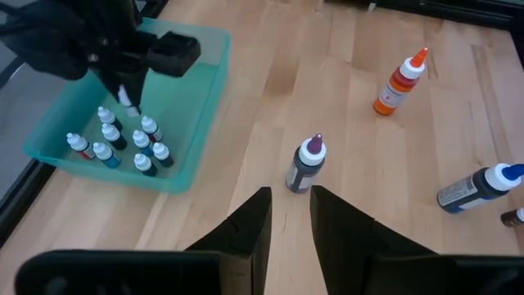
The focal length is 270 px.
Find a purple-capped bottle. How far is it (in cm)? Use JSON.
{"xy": [309, 152], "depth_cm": 28.0}
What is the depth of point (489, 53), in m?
0.524
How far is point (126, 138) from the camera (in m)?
0.381
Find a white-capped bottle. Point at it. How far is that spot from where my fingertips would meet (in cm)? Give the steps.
Where the fingertips would meet: pixel (288, 196), depth ≈ 11.0 cm
White-capped bottle: pixel (77, 142), depth ≈ 32.9 cm
Ahead = object depth − fingertip depth = 32.9 − 11.0 = 21.9 cm
Right of the fingertips ≈ -24.4 cm
Down from the fingertips ≈ -2.9 cm
Total distance = √(ahead² + right² + down²) = √(21.9² + (-24.4)² + (-2.9)²) = 32.9 cm
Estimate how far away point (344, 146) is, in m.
0.398
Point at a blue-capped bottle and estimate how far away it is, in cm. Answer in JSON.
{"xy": [492, 181], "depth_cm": 29.0}
